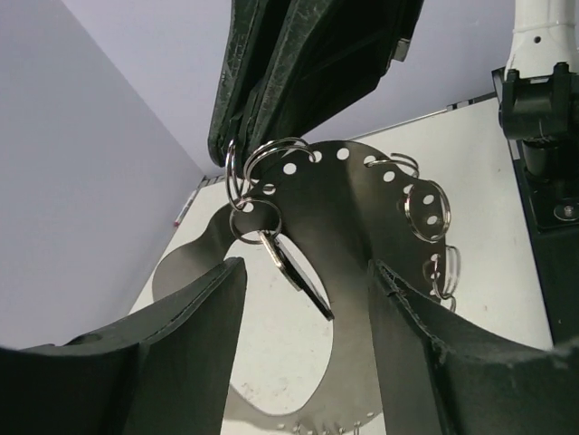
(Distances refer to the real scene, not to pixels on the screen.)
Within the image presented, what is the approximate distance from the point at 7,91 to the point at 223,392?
2.610 ft

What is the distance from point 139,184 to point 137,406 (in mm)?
909

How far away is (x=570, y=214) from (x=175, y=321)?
0.49 m

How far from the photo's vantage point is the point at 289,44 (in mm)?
119

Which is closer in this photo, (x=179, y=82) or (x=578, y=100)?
(x=578, y=100)

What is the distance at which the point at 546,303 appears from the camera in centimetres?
38.0

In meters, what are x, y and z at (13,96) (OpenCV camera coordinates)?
(-0.477, -0.209, 0.711)

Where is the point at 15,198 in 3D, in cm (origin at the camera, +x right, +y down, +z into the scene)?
(-45.6, -3.1, 68.4)

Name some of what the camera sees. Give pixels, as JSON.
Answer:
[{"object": "ring", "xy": [232, 172]}, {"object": "keyring", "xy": [408, 210]}, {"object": "black-headed key", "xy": [297, 272]}]

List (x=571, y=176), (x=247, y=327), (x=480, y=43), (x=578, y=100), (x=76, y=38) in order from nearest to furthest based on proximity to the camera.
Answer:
(x=578, y=100) < (x=571, y=176) < (x=247, y=327) < (x=480, y=43) < (x=76, y=38)

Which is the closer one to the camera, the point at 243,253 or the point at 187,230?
the point at 243,253

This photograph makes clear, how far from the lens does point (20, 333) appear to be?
0.66 meters

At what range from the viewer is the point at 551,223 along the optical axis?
432 millimetres

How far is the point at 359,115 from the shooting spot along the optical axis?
0.83m

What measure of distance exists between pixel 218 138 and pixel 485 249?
0.43 m

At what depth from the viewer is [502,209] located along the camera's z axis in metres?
0.49

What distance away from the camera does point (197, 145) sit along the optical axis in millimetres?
1021

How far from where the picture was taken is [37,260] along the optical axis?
2.286 feet
